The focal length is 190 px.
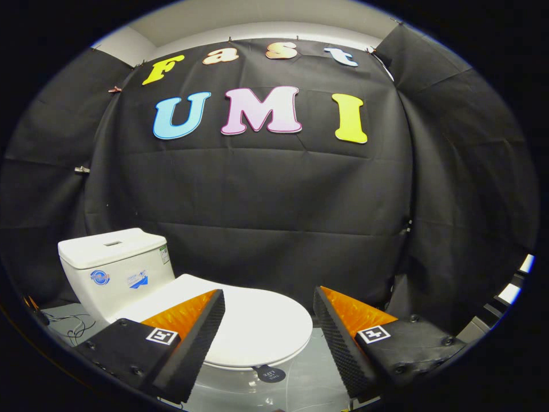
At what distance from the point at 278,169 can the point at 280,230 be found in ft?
0.918

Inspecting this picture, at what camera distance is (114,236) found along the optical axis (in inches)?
16.89

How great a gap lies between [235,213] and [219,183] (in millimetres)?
156

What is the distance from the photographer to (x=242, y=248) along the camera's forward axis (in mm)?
739

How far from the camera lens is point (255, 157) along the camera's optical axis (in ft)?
2.417

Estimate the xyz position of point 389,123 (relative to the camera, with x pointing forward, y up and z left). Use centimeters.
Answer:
(72.5, 48.0, -57.8)

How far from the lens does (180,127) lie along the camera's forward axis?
0.737 metres

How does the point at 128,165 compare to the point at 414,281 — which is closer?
the point at 414,281

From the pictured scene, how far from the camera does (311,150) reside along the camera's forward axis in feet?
2.413

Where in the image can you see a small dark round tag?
(270, 373)

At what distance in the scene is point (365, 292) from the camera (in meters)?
0.743

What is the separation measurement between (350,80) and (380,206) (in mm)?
778

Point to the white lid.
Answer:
(258, 320)

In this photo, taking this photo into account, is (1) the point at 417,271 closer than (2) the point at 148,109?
Yes

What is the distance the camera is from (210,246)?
73.9 cm

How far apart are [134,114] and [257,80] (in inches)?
29.07

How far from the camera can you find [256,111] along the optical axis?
28.94 inches

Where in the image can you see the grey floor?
(311, 378)

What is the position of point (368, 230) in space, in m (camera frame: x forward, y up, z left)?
(0.735, -0.120, -0.405)
